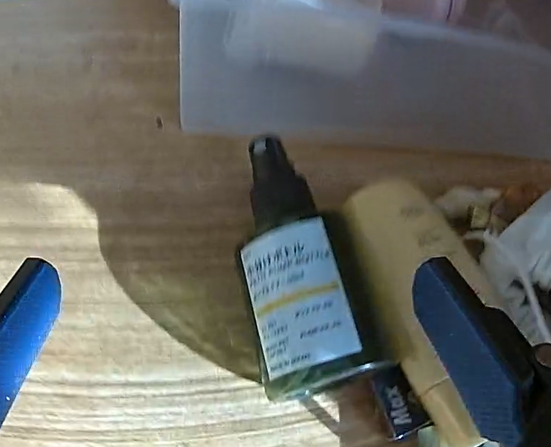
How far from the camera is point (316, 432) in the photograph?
0.141 meters

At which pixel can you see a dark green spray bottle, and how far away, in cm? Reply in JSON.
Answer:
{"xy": [303, 293], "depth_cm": 12.2}

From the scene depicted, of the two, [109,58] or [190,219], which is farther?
[109,58]

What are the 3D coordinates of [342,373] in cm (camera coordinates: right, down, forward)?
(1.8, 4.1, 11.4)

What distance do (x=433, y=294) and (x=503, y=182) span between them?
151 millimetres

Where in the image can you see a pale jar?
(303, 1)

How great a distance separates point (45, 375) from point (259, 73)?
0.449 ft

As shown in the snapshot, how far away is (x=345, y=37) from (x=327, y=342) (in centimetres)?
10.5

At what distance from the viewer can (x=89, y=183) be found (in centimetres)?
17.0

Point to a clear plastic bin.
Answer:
(383, 99)

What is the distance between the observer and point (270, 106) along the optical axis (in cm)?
18.3

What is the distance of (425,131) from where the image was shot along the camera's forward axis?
0.673 ft

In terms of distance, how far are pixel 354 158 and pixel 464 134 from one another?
0.200 feet

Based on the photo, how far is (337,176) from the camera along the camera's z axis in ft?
0.653

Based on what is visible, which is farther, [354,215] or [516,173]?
[516,173]

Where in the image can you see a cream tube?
[419,250]

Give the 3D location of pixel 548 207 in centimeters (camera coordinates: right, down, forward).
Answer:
(11.4, -0.2, 16.1)

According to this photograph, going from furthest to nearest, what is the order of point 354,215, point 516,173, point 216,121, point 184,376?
point 516,173
point 216,121
point 354,215
point 184,376

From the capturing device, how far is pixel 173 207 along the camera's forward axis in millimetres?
174

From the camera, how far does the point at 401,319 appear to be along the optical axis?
14.1 cm

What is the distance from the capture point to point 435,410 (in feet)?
0.421
